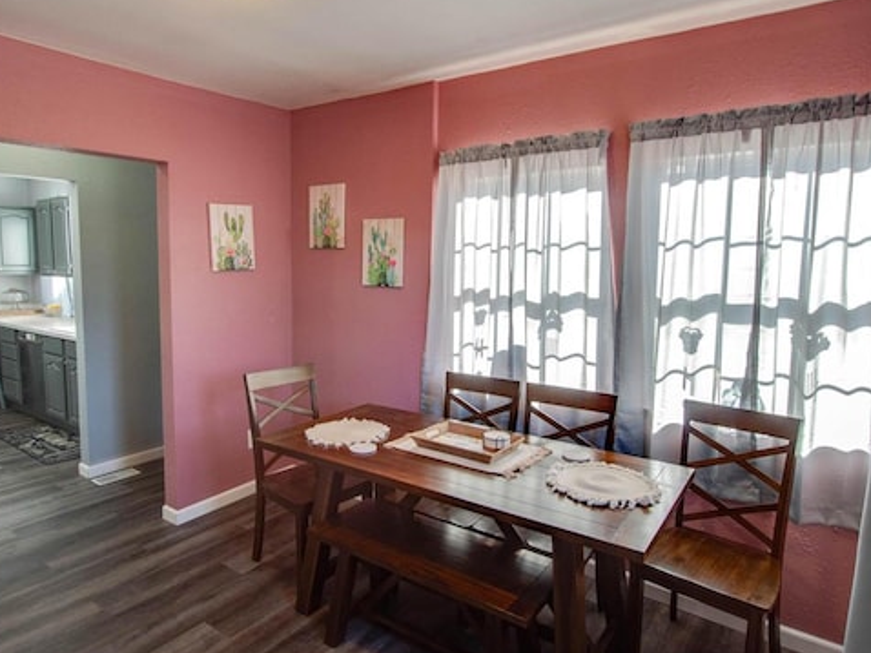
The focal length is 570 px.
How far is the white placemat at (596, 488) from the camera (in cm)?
193.5
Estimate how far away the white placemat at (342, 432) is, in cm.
251.2
